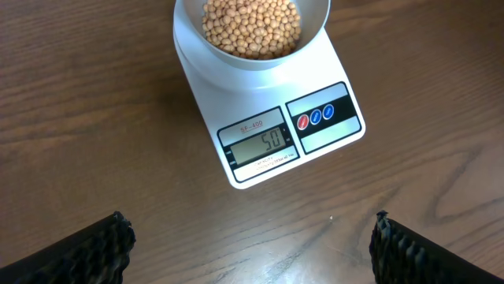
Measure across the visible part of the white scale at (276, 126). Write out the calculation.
True size: about 15.0 cm
Opposite edges: (196, 100), (331, 45)
Apparent size = sqrt((331 - 196)^2 + (100 - 45)^2) = 146 px
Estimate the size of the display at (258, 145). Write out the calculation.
True size: about 5.1 cm
Opposite edges: (234, 155), (282, 136)
Apparent size = sqrt((282 - 234)^2 + (155 - 136)^2) = 52 px
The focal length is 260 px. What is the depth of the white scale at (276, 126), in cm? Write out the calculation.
Depth = focal length * true size / apparent size = 260 * 15.0 / 146 = 26.7 cm
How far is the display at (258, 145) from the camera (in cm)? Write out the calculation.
Depth = focal length * true size / apparent size = 260 * 5.1 / 52 = 25.5 cm
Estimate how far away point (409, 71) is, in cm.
29.6
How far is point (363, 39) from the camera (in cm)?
29.6
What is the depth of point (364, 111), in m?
0.284
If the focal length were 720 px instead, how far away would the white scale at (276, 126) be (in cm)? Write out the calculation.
Depth = focal length * true size / apparent size = 720 * 15.0 / 146 = 74.0 cm
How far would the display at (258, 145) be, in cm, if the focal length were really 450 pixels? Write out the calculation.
Depth = focal length * true size / apparent size = 450 * 5.1 / 52 = 44.1 cm
